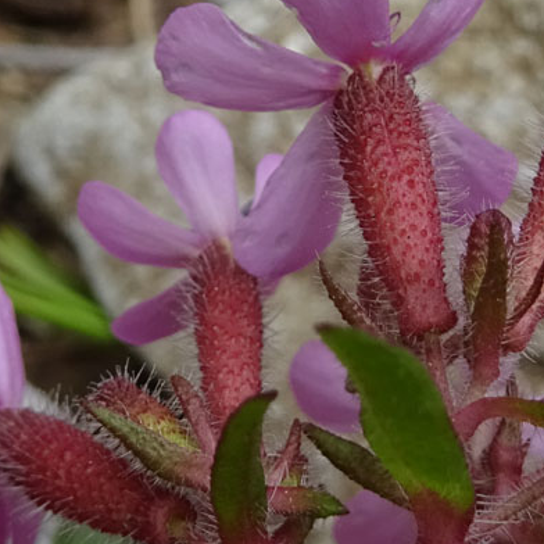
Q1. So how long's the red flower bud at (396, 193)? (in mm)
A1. 10 mm

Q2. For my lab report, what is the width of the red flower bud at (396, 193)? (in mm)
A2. 3 mm

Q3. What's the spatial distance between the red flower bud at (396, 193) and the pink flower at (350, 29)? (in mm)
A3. 7 mm

